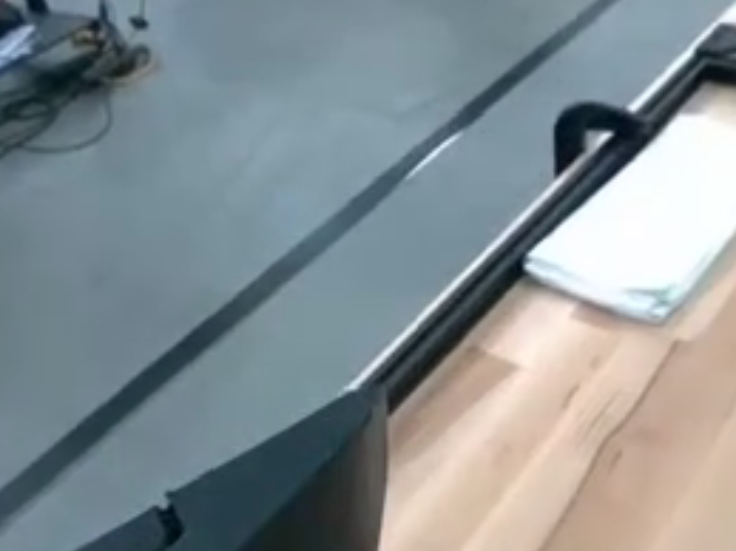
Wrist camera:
Query: What depth does the camera see the spot at (x=672, y=208) at?
Result: About 61 centimeters
Query: Q: distance between the spot at (x=9, y=472) and the spot at (x=427, y=271)?
Result: About 88 centimeters
Query: What distance separates the spot at (x=9, y=472) from the camera?
Result: About 187 centimeters
Query: Okay, how far behind the spot at (x=714, y=526) does the spot at (x=305, y=268) sit?
Result: About 166 centimeters
Query: Where along the depth axis is the spot at (x=427, y=271), counting from the camera?
Result: About 197 centimeters
Query: What's the distance to the spot at (x=69, y=379) from the camera position?
Result: About 202 centimeters
Query: Would you say the spot at (x=166, y=69) lies more than 500 centimeters from where the camera is? Reply YES or NO.
Result: NO
Query: In the actual world, the spot at (x=305, y=268) is how far from the spot at (x=69, y=379)?
Result: About 53 centimeters
